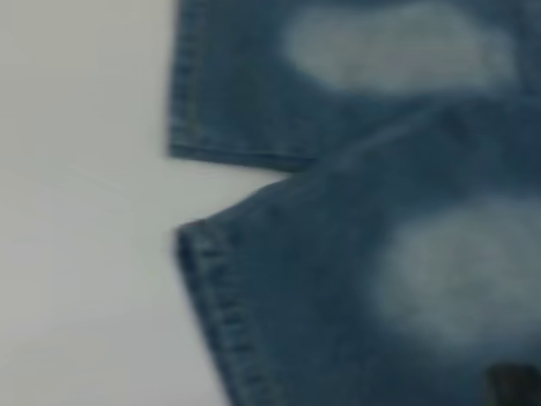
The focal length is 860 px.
> The point at (70, 51) is how far from the camera?
0.61 m
> Find the depth of the point at (153, 186).
0.54 m
> Estimate the real-world distance between the point at (16, 260) and the point at (139, 113).
0.13 m
> What's the z-distance of the point at (187, 201) from the camera?
0.53 m
> I want to know how far the point at (70, 165) is from the camera.
0.55 m
> For this image, is the point at (16, 260) less than 1 m away from the camera? Return a boolean.
true
